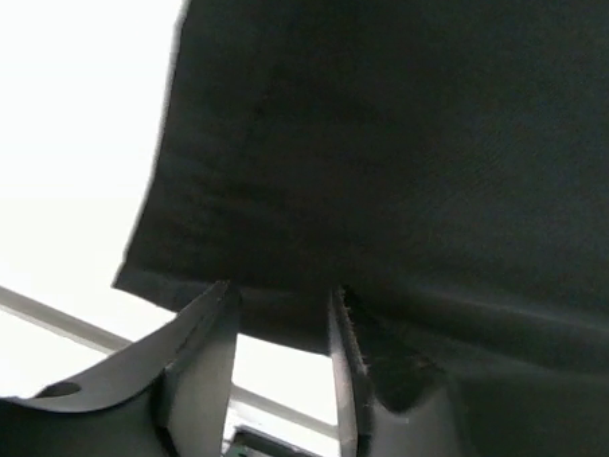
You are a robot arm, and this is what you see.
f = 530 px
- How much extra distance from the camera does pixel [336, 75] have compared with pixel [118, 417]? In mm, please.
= 57
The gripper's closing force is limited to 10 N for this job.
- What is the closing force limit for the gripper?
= 10 N
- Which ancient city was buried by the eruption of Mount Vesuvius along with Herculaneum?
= Pompeii
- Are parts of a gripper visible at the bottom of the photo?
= Yes, two gripper fingers can be seen there.
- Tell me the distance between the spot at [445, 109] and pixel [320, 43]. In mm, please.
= 31
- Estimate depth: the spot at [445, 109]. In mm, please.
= 117
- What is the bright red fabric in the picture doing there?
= The fabric is actually black, not bright red, and it is simply lying spread out.
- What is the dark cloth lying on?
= It is lying on a white surface.
